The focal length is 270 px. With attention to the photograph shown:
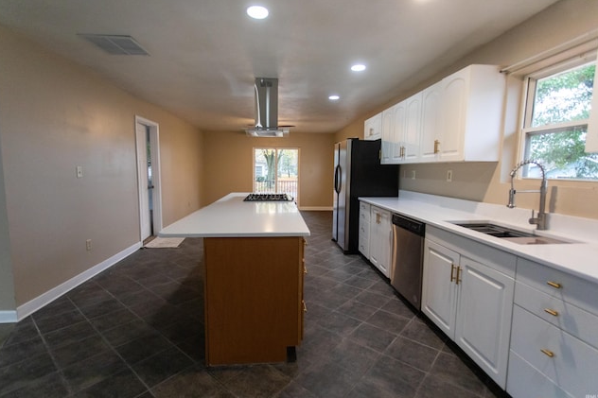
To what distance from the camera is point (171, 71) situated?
3.11 metres

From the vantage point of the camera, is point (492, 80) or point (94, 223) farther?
point (94, 223)

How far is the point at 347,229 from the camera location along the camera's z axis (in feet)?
13.2

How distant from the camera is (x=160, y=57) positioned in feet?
8.95

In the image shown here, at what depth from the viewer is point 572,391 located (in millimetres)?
1123

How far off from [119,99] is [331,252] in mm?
3747

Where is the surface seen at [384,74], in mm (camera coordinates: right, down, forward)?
(1017, -1486, 3178)

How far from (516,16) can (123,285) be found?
430cm

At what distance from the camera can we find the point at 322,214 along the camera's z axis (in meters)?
7.72

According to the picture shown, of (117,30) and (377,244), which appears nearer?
(117,30)

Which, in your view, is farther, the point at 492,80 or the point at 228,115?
the point at 228,115

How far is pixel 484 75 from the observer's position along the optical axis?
214 cm

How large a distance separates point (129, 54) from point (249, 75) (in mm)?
1239

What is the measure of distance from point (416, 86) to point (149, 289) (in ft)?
13.4

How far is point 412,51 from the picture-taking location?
256 cm

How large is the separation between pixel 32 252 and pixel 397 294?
11.3 ft

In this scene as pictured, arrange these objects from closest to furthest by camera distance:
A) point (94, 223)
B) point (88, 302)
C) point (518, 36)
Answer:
point (518, 36) → point (88, 302) → point (94, 223)

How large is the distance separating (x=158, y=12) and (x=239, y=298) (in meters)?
2.13

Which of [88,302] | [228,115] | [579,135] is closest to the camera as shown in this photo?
[579,135]

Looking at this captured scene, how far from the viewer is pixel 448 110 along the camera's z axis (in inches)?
94.7

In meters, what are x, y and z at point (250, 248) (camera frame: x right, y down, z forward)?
(-0.31, 0.31, 1.70)

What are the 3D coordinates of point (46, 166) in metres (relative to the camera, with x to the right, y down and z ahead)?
(-2.35, -0.30, 2.48)

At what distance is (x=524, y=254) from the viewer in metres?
1.31
